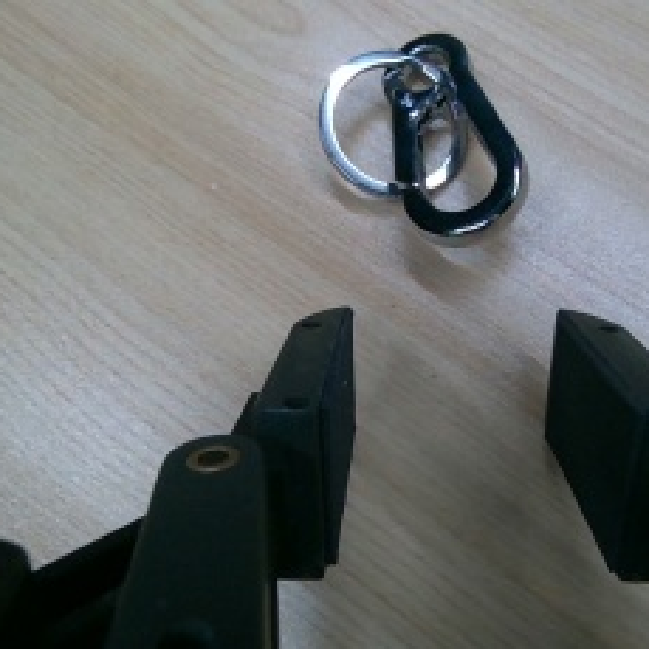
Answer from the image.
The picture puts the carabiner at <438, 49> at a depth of 121 mm.
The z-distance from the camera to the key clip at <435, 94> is 119 mm.
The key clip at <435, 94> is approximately 30 mm in width.
